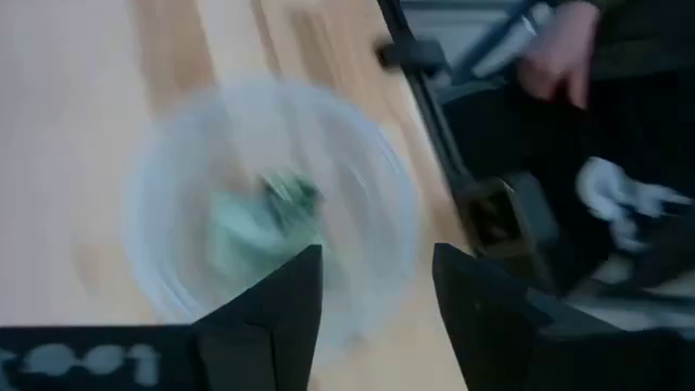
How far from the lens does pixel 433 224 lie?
257mm

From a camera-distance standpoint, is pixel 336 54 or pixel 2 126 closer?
pixel 2 126

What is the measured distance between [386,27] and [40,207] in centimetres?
26.7

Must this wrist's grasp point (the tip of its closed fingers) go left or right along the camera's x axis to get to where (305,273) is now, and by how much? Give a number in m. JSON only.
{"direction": "left", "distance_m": 0.021}

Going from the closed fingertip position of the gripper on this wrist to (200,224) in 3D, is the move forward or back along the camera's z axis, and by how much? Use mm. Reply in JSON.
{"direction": "forward", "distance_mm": 93}

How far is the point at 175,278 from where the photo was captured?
191 mm

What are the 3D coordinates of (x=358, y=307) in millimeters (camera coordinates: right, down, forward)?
(6, 69, 222)

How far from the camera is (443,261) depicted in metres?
0.10

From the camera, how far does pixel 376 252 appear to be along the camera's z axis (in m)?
0.24

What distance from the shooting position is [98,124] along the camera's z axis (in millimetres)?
202

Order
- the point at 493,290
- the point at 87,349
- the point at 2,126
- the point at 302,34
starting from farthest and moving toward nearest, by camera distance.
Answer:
the point at 302,34, the point at 2,126, the point at 493,290, the point at 87,349

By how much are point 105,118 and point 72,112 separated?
1.7 cm

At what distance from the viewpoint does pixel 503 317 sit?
0.223 feet

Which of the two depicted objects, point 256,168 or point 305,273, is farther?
point 256,168

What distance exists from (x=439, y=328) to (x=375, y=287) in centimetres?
5.4

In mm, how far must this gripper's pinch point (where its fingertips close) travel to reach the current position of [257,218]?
118

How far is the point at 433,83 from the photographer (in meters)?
0.28

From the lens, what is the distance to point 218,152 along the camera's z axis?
0.22 meters

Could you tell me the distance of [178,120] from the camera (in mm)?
217

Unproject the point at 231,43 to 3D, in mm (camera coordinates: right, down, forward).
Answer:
(-82, -108, 244)

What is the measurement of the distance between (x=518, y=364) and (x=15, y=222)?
0.758ft

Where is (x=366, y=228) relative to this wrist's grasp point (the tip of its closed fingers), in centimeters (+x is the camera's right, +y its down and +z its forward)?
(0.1, 0.1, 12.9)

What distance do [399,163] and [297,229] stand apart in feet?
0.31

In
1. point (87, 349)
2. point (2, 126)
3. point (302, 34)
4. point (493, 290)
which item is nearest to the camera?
point (87, 349)

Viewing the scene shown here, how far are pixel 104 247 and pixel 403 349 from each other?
0.18 metres

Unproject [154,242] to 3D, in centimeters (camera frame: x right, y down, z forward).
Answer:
(-10.8, 2.4, 19.3)

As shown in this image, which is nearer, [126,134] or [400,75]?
[126,134]
